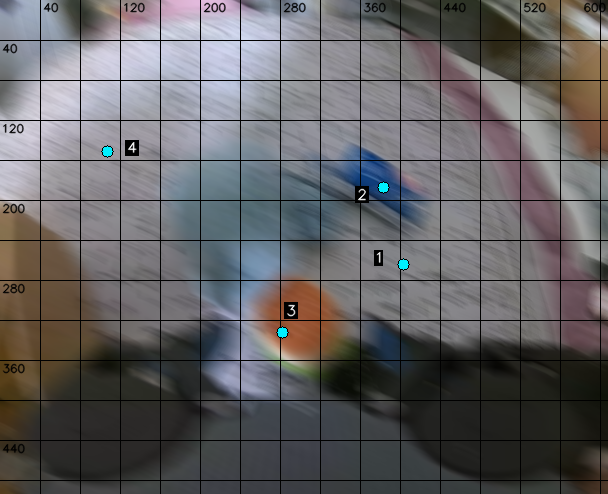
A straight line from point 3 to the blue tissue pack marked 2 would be 139 mm long.
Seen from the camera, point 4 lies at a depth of 227 mm.
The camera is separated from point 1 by 219 mm.
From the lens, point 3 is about 140 mm away.
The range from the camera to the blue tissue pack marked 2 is 213 mm.
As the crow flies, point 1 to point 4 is 304 mm.
